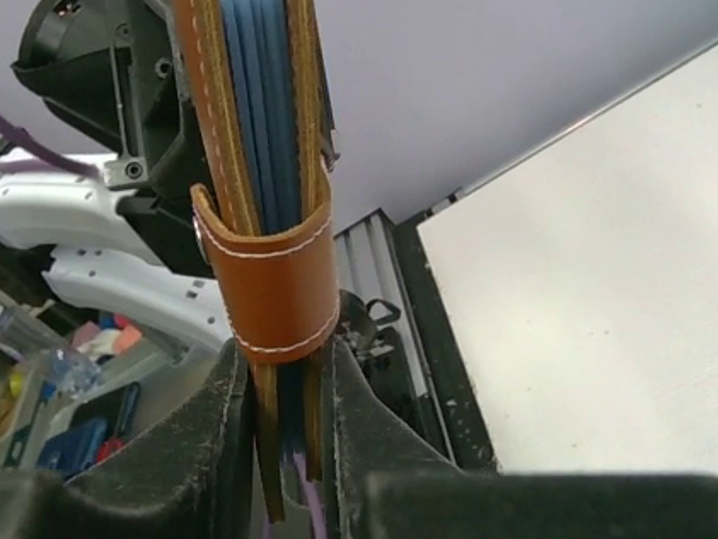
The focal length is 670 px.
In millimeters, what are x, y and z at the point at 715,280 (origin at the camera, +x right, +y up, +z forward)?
(248, -8, 478)

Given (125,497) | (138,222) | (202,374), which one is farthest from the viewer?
(202,374)

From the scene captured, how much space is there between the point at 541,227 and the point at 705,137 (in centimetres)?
15.0

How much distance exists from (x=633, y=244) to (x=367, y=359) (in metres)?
0.231

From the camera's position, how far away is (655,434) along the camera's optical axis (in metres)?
0.430

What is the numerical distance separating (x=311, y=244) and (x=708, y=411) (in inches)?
15.75

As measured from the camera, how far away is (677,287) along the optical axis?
0.492 meters

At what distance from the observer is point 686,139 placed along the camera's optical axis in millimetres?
583

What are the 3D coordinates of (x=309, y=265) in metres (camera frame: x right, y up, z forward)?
(-0.008, 0.001, 0.103)

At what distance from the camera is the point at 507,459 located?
0.479 m

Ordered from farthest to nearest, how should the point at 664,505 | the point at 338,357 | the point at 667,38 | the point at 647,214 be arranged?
1. the point at 667,38
2. the point at 647,214
3. the point at 338,357
4. the point at 664,505

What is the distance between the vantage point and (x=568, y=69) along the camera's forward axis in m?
0.700

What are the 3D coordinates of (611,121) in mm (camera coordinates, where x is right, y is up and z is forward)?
(240, 141, 652)

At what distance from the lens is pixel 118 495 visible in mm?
68

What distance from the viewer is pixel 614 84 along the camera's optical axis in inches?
28.18

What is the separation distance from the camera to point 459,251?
655 millimetres

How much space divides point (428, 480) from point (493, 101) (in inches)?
28.29

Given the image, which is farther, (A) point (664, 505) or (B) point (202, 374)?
(B) point (202, 374)

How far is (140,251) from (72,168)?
0.075 meters

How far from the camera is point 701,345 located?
1.484 ft

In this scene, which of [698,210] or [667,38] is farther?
[667,38]

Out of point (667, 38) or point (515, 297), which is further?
point (667, 38)

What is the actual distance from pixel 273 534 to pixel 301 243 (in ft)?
1.662
